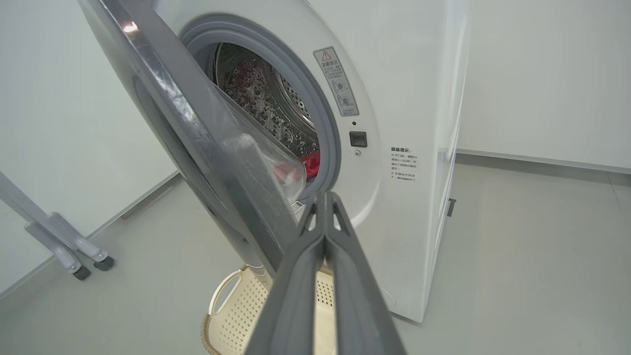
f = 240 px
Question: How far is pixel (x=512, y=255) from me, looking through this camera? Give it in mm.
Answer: 610 millimetres

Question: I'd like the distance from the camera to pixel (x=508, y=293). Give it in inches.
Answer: 21.4 inches

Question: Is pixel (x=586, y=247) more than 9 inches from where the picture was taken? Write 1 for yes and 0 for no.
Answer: 1

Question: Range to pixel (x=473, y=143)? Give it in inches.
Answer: 30.9 inches

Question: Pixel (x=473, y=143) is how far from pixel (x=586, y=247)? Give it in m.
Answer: 0.398 metres

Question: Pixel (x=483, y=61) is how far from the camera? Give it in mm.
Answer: 640 millimetres

